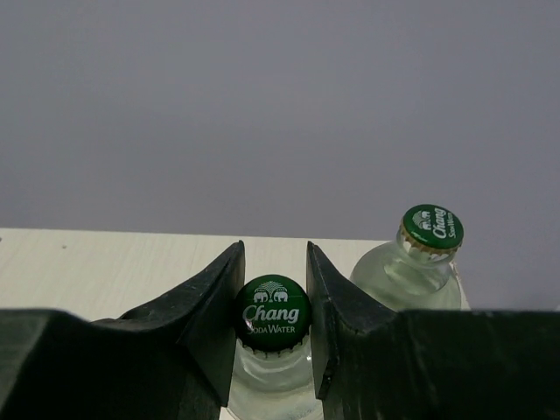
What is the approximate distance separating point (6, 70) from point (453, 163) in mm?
508

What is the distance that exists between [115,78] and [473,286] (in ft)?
2.15

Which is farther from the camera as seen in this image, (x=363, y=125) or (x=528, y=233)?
(x=528, y=233)

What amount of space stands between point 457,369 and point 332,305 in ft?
0.17

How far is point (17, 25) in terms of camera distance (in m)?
0.31

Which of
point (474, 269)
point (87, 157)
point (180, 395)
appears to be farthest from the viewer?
point (474, 269)

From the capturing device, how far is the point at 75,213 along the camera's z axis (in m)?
0.49

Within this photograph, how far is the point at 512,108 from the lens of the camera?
1.229 feet

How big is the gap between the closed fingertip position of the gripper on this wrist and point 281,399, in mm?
72

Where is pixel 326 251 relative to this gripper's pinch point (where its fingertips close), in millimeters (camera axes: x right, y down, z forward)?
(45, 26, 202)

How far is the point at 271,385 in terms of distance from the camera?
0.517 ft

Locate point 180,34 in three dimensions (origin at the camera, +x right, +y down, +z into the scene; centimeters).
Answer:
(-9.6, -15.6, 30.5)

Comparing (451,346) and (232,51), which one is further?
(232,51)

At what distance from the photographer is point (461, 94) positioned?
35.7 centimetres

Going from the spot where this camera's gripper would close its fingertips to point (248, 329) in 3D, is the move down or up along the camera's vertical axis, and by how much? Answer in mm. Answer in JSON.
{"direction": "down", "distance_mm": 24}

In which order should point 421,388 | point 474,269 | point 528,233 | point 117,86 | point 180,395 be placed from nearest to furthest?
point 421,388, point 180,395, point 117,86, point 528,233, point 474,269

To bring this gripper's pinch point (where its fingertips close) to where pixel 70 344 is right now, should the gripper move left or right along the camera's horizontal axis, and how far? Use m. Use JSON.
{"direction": "left", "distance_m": 0.019}

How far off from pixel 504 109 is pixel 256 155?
0.28 meters

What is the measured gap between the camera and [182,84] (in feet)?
1.11

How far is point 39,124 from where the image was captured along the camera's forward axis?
0.38 m

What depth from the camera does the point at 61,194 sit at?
0.46 meters

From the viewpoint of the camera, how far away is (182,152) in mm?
403

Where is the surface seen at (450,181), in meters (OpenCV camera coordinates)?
(0.218, -0.036, 0.458)

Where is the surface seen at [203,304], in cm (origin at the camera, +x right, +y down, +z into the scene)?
(-2.0, 2.3, 8.2)

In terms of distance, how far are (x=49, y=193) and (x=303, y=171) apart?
0.35m

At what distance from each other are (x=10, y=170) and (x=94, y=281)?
0.24m
